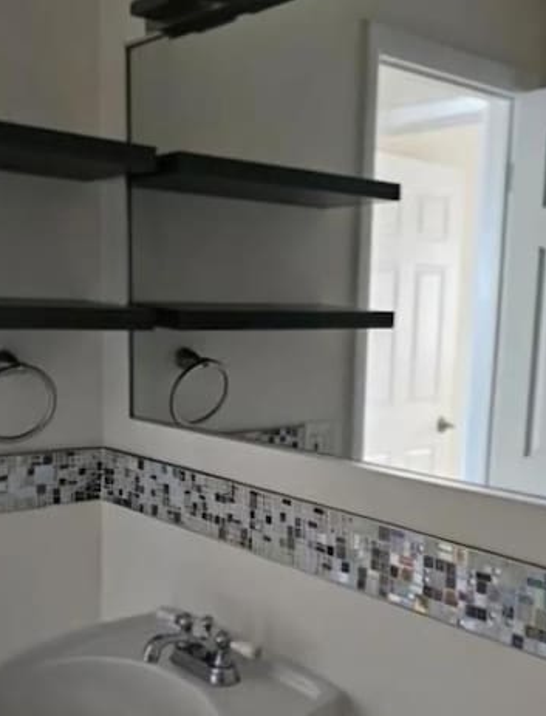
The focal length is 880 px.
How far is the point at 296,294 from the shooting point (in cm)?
160

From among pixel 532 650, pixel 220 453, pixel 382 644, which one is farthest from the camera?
pixel 220 453

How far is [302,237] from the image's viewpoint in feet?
5.22

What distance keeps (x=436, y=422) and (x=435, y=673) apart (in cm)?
35

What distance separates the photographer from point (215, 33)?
1683 millimetres

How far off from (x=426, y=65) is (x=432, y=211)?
0.22 m

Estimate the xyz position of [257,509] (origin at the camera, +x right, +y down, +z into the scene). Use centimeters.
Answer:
(-3, 26, 150)

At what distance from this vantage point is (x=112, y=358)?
1.88m

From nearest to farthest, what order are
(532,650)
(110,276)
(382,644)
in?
(532,650) → (382,644) → (110,276)

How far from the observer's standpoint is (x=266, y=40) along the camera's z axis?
1.61 meters

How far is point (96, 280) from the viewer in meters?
1.89

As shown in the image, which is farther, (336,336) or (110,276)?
(110,276)

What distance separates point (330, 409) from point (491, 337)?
333mm

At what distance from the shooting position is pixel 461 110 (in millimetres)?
1269

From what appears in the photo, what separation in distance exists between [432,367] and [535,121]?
1.17 feet

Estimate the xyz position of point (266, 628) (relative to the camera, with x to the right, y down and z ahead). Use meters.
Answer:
(-0.01, 0.47, 1.49)

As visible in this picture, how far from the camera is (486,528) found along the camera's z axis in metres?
1.14

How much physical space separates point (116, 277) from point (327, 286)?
0.53 metres

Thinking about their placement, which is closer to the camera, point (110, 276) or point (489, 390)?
point (489, 390)

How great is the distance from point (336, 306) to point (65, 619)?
93cm

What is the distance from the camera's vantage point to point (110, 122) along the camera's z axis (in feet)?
6.11

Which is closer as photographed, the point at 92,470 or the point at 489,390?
the point at 489,390

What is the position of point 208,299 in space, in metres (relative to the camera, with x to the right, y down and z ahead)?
(-0.13, -0.11, 1.74)
